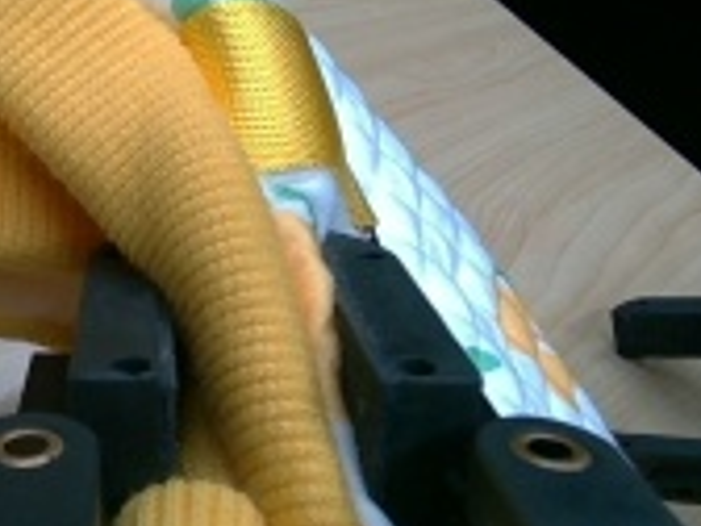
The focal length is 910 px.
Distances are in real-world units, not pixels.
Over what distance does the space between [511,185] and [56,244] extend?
336 millimetres

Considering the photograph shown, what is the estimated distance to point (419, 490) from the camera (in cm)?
8.1

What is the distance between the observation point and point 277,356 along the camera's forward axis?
0.08m

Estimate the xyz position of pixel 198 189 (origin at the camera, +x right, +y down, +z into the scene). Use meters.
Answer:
(-0.015, -0.007, 0.087)

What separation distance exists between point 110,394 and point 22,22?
3.9 cm

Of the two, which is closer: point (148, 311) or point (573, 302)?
point (148, 311)

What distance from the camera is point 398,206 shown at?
0.419 feet

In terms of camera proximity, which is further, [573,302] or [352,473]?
[573,302]

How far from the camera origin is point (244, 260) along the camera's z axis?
8.6cm

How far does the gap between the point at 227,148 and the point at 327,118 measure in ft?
0.09

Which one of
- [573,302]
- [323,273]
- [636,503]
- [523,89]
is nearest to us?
[636,503]

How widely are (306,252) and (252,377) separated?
0.069ft

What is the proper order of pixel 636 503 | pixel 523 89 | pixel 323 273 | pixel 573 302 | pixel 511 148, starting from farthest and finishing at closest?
pixel 523 89 > pixel 511 148 > pixel 573 302 > pixel 323 273 > pixel 636 503

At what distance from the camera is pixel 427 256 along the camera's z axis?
123mm

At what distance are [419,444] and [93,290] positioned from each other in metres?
0.04

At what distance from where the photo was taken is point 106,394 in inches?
2.90

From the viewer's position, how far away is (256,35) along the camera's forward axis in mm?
110

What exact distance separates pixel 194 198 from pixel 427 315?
25 millimetres

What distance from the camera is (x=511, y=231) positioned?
39.6 cm

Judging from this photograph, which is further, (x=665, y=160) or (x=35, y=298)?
(x=665, y=160)

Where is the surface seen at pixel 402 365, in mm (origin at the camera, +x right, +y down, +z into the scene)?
(4, 9, 81)

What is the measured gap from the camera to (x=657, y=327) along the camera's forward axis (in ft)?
1.18

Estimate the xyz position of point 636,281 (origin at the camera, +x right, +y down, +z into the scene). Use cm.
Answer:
(11.4, 0.8, 40.9)
